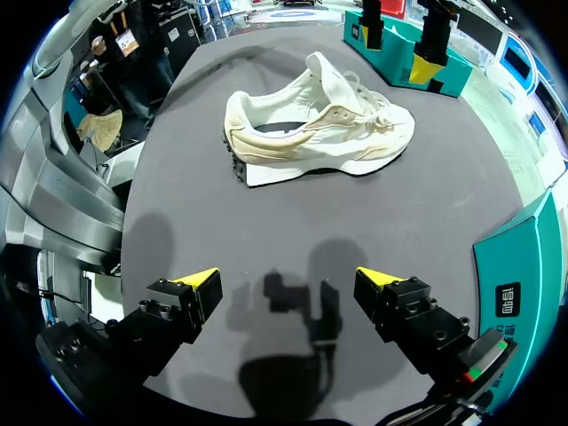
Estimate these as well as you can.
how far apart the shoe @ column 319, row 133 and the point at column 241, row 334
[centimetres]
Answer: Roughly 25.4 centimetres.
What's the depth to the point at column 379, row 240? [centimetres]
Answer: About 22.1 centimetres.
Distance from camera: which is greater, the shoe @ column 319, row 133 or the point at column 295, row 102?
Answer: It's the point at column 295, row 102.
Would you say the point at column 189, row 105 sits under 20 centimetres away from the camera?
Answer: No
